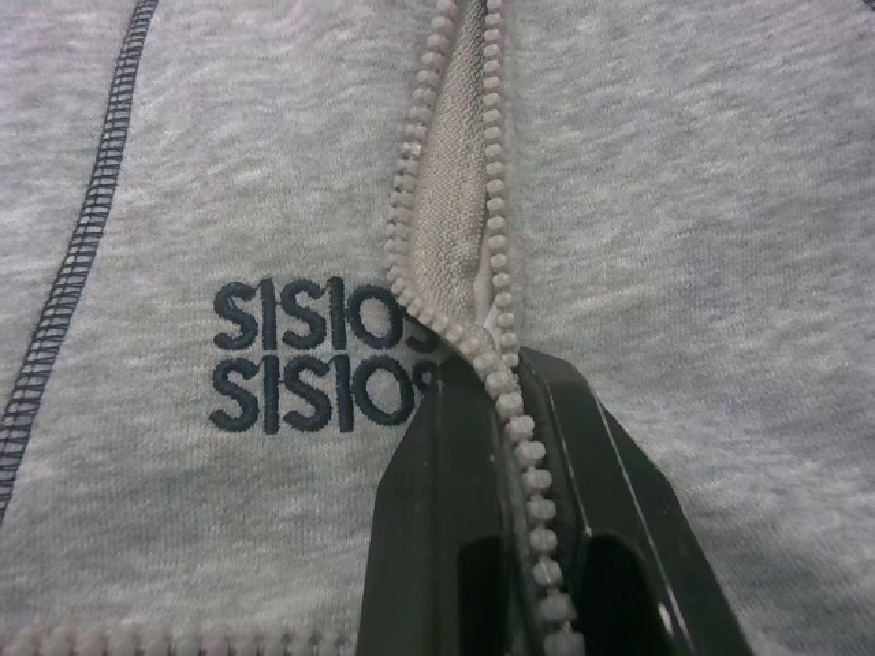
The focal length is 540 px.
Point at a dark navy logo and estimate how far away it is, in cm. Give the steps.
Location: (263, 386)
Edges: (322, 286), (325, 427)
Size in the image = √((325 - 322)² + (427 - 286)²) = 141 px
Physical size ≈ 2.7 cm
Distance from the camera = focal length · physical size / size in the image = 540 · 2.7 / 141 = 10.3 cm
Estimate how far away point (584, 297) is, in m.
0.102
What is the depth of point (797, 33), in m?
0.115
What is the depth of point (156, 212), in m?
0.112
